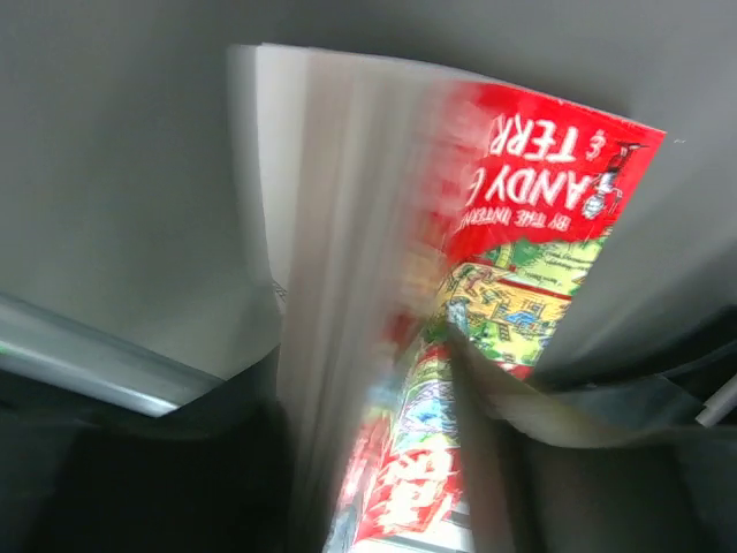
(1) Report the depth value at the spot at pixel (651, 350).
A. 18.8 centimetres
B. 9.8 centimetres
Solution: A
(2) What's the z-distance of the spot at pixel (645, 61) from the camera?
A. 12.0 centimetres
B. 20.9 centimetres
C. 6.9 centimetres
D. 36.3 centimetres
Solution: A
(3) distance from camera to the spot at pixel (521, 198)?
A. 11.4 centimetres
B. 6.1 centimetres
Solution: A
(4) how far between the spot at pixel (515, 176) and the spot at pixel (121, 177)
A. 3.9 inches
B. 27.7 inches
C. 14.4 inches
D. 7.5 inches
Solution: A
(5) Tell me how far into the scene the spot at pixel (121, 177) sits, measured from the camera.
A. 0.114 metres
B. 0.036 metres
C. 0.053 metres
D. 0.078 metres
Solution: A
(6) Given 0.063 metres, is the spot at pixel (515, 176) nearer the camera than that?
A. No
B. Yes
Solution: A
